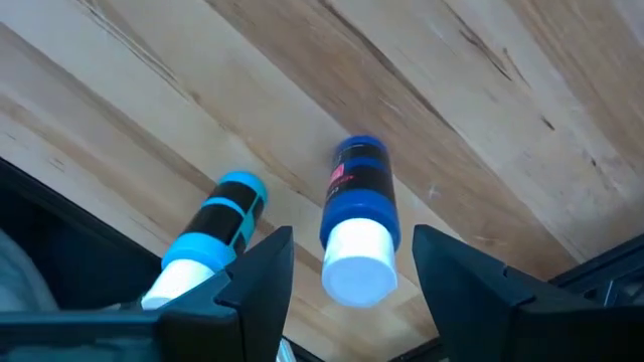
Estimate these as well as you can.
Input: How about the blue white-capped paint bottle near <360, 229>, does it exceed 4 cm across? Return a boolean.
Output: false
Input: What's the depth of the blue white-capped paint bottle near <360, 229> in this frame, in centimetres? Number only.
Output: 11.8
